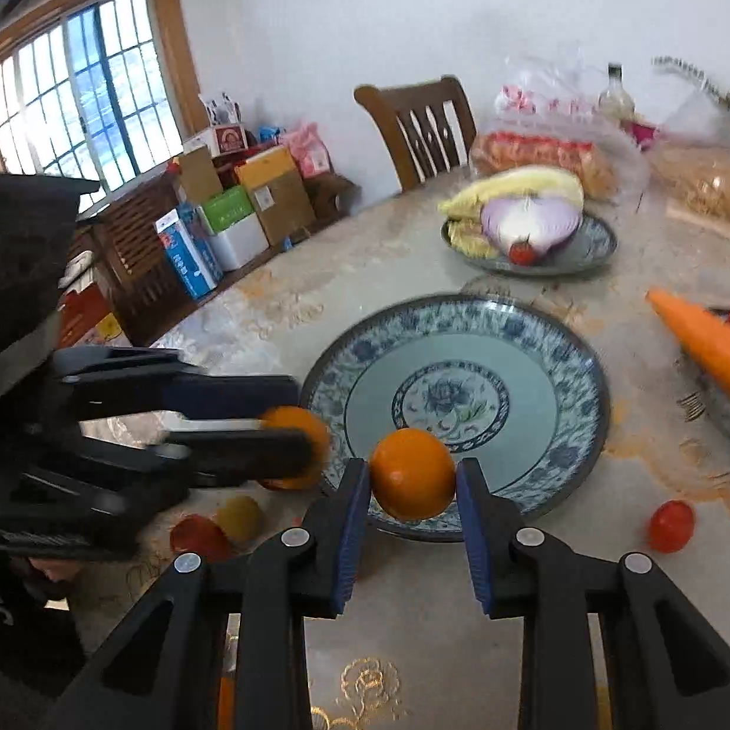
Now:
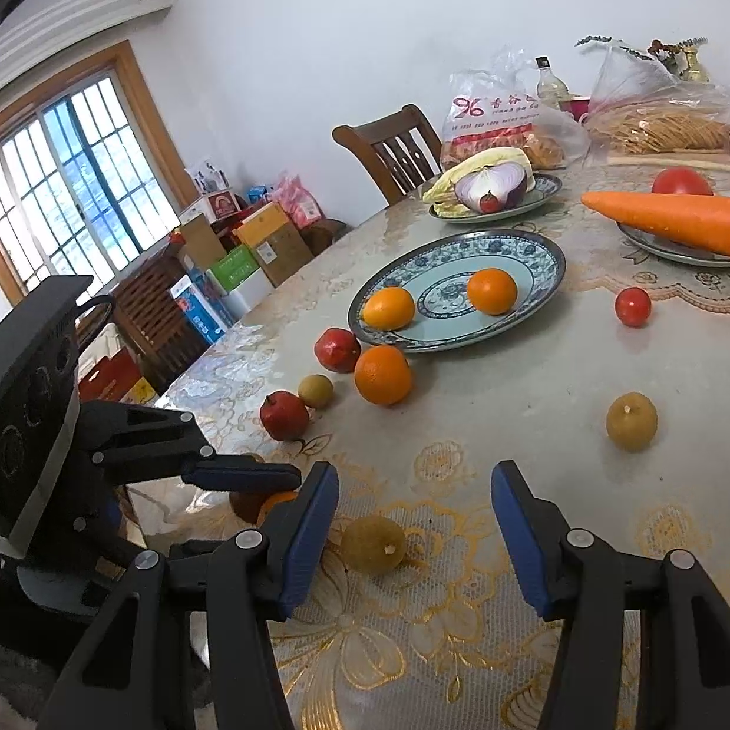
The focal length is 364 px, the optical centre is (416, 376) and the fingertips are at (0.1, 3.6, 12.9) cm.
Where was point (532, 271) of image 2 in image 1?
[559, 397]
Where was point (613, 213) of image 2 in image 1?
[682, 336]
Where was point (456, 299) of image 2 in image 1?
[447, 415]
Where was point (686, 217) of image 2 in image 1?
out of view
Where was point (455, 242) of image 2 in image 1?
[461, 303]
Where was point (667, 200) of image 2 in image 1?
out of view
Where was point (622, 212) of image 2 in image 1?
[695, 343]
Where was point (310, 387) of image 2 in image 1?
[233, 515]
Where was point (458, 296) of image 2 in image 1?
[451, 411]
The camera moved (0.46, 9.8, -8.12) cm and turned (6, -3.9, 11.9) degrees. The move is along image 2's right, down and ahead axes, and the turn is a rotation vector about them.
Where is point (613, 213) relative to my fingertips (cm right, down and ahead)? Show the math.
Same point in image 1: (682, 336)
Lens distortion: too large to triangulate
Depth ≈ 25.2 cm
Right of the camera ≈ 16.6 cm
Down from the camera ≈ -13.7 cm
From the fingertips = (right, down, depth) - fingertips = (16.6, -13.7, 25.2) - (0.1, 3.6, 12.9) = (16.5, -17.3, 12.3) cm
Between the fingers? no
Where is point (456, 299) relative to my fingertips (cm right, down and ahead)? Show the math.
Same point in image 1: (447, 415)
Lens distortion: small
With the camera's turn undone = (447, 415) rotated by (-6, 3.9, -11.9) degrees = (484, 444)
Shift in y = 444 - 299 = 145 px
Pixels from centre = 444 - 376 = 68 px
Depth = (focal length · move down - pixels from centre · move ahead) / shift = (364 · 9.8 - 68 · (-8.12)) / 145 = (3567.2 - (-552.16)) / 145 = 4119.36 / 145 = 28.4 cm
Right of the camera = (x - centre x) · depth / focal length = (456 - 416) · 28.4 / 364 = 3.1 cm
Down from the camera = (y - centre y) · depth / focal length = (299 - 376) · 28.4 / 364 = -6.0 cm
From the fingertips = (right, down, depth) - fingertips = (3.1, -6.0, 28.4) - (0.1, 3.6, 12.9) = (3.0, -9.6, 15.5) cm
Between the fingers? no
